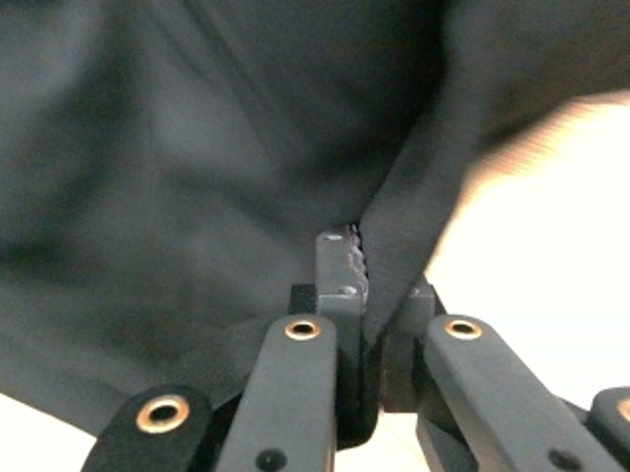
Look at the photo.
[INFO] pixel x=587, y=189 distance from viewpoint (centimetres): 12.0
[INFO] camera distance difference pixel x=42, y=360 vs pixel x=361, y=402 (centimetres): 8.5
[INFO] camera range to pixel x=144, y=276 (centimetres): 15.7
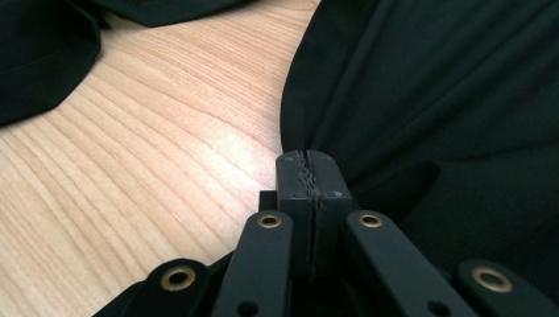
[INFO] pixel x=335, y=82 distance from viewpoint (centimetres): 13.9
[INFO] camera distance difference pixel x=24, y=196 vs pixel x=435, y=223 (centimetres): 4.1
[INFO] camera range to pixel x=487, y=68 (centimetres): 13.4
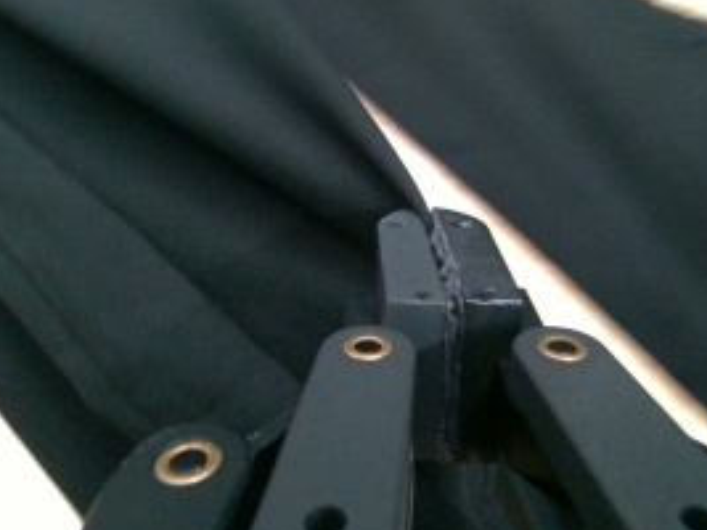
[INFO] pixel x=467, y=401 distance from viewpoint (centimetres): 8.4
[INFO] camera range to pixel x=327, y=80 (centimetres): 15.2
